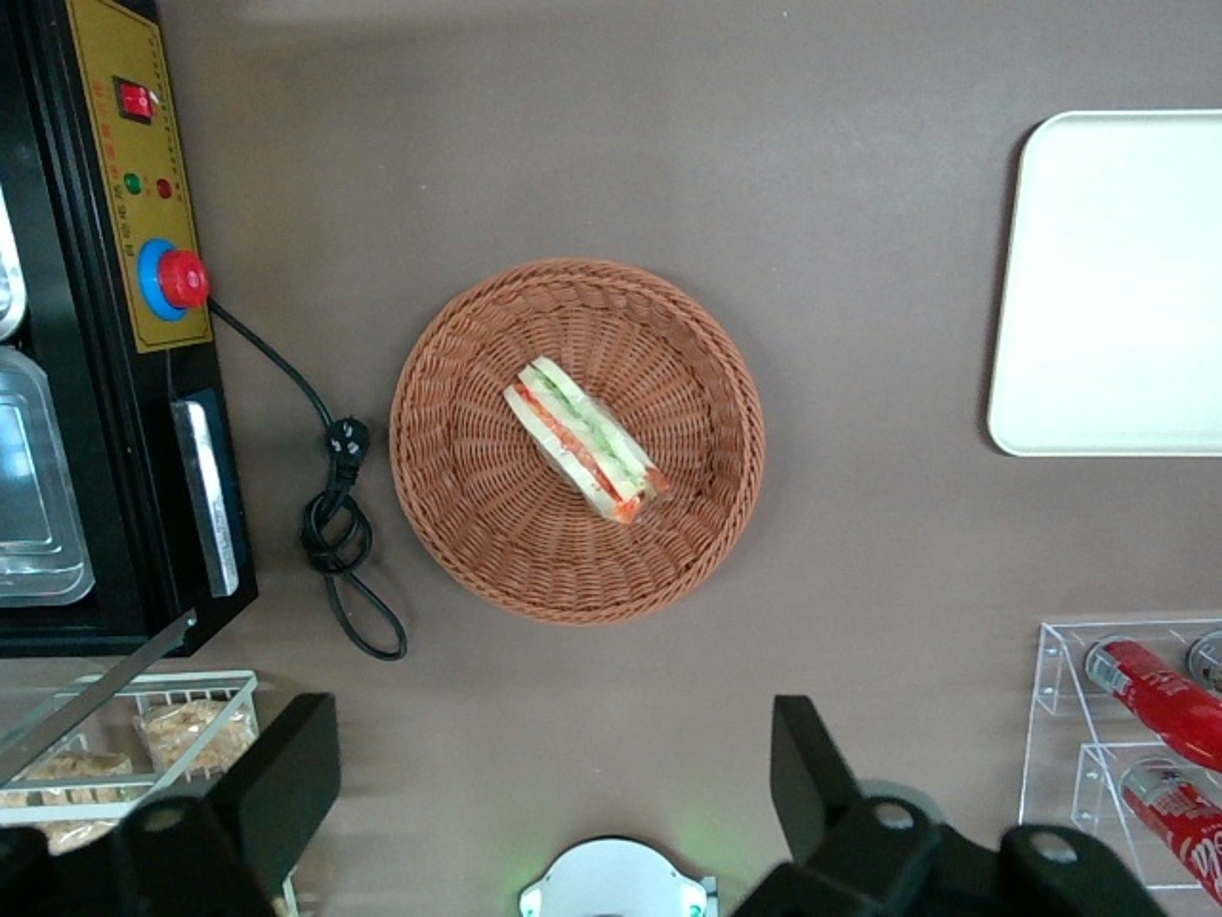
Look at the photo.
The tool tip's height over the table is 471 millimeters.
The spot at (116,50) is 64 millimeters above the table.
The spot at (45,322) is 125 millimeters above the table.
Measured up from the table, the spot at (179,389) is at 70 millimeters.
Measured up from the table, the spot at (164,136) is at 27 millimeters.
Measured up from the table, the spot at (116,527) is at 132 millimeters.
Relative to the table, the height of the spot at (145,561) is 127 millimeters.
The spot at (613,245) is 0 millimeters above the table.
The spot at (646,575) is 36 millimeters above the table.
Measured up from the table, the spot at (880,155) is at 0 millimeters.
